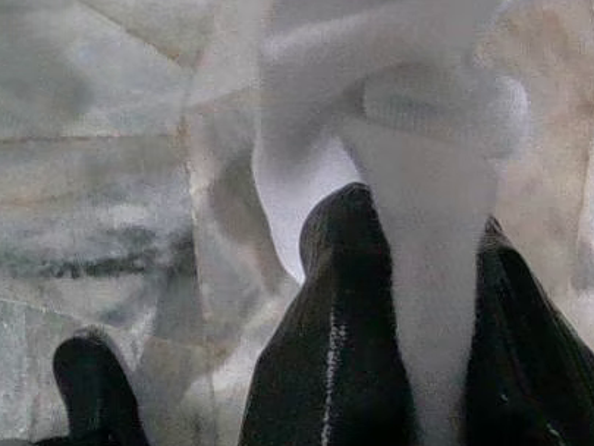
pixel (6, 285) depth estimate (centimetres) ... 72.1
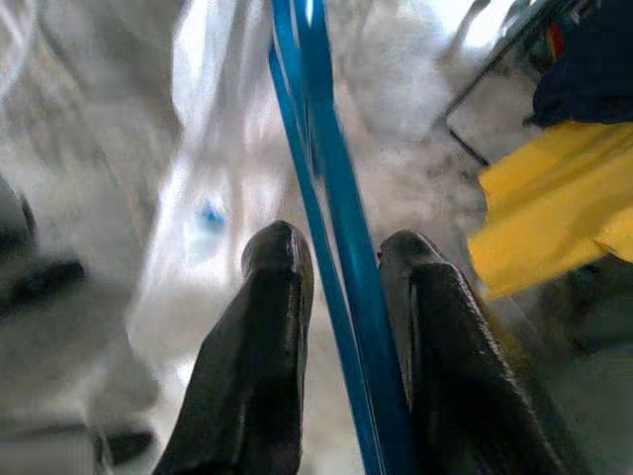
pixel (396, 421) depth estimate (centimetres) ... 7.0
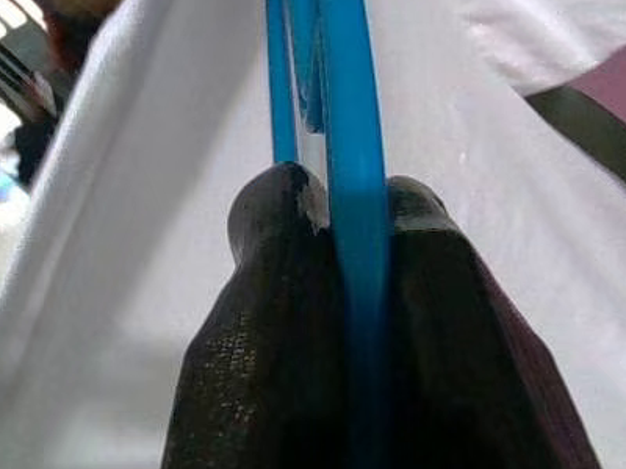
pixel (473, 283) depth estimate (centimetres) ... 6.7
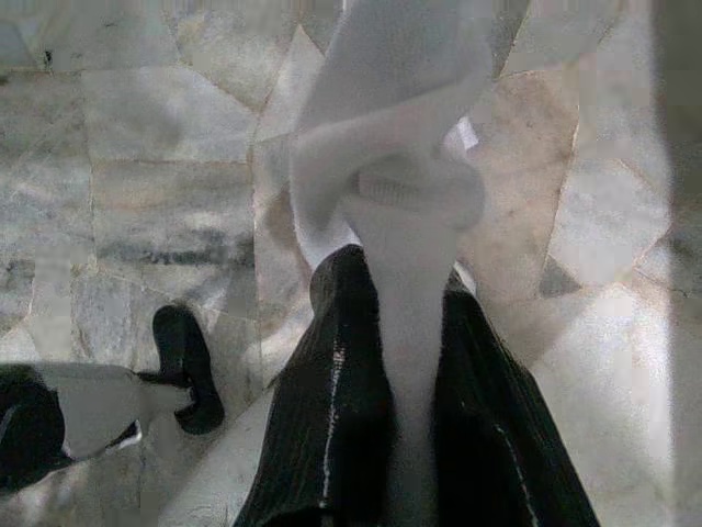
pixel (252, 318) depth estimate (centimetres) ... 66.6
